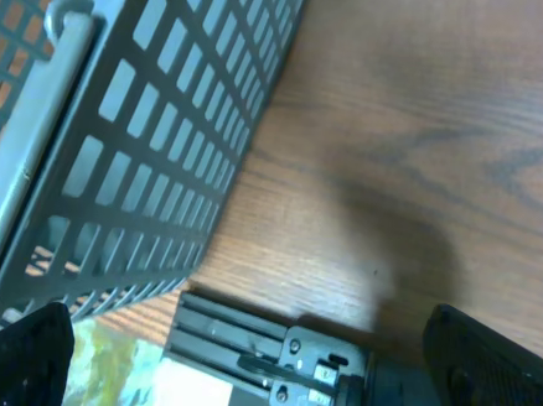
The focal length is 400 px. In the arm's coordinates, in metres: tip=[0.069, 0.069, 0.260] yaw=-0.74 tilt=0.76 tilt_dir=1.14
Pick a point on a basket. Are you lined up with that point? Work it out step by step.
Basket: pixel (130, 146)
Spot straight below the gripper: (333, 301)
Error right in the picture ≈ -0.066 m
Error up in the picture ≈ 0.069 m
Picture right, in the arm's axes = (cos(yaw), sin(yaw)) = (cos(-0.74), sin(-0.74)) = (0.738, -0.674)
Picture up, in the arm's axes = (-sin(yaw), cos(yaw)) = (0.674, 0.738)
Move = error right * picture right + error up * picture up = -0.066 * (0.738, -0.674) + 0.069 * (0.674, 0.738) = (-0.002, 0.095) m
Goal = tip + move = (0.069, 0.069) + (-0.002, 0.095) = (0.067, 0.164) m
Distance to move = sqrt((-0.002)^2 + 0.095^2) = 0.095 m
Lined up (within 0.02 m)? 0.095 >= 0.02, so no
